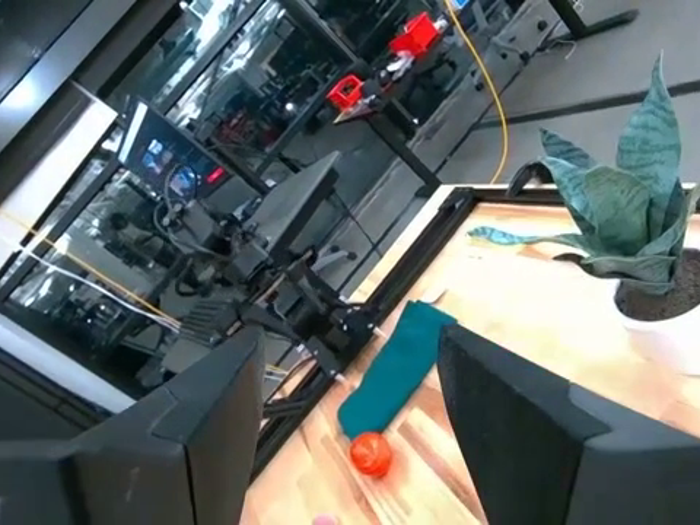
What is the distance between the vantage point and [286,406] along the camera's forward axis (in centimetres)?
82.8

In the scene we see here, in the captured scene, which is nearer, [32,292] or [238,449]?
[238,449]

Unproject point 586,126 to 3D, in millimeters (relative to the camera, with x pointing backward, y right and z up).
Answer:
(-2408, 1158, 671)

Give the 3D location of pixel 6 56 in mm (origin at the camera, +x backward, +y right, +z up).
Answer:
(-2934, -2282, 1373)

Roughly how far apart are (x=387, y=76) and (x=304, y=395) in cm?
213.8

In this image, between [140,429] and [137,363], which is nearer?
[140,429]

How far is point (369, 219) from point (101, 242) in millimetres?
2068

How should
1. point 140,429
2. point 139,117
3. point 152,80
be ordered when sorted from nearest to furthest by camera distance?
point 140,429 → point 139,117 → point 152,80

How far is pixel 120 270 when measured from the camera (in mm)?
3488

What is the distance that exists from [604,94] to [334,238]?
215.1 centimetres

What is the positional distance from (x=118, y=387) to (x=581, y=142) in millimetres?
3401

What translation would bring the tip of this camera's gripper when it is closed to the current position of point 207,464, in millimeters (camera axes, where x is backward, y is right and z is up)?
(44, -22, -10)

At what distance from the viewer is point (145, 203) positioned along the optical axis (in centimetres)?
350.3

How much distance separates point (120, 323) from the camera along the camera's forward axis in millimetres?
3511

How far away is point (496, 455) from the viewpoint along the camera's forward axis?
0.081 metres

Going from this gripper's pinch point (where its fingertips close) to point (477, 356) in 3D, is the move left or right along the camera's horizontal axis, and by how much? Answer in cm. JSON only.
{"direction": "right", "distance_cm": 2.1}

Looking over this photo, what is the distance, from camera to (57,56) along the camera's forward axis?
3068 millimetres

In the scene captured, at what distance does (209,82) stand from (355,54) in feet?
3.800

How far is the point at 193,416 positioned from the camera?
63 mm

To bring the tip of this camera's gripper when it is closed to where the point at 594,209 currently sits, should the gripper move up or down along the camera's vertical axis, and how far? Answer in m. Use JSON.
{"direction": "up", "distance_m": 0.059}

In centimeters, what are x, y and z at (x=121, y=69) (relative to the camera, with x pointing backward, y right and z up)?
(-333.9, -168.5, 142.6)

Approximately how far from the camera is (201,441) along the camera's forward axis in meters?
0.063

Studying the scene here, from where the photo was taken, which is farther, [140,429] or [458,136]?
[458,136]

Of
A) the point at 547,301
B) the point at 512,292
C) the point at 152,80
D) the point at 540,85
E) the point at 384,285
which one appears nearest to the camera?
the point at 547,301

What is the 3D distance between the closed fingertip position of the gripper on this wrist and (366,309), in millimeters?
773

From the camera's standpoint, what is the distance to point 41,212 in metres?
3.191

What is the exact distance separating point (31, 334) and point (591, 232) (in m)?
3.705
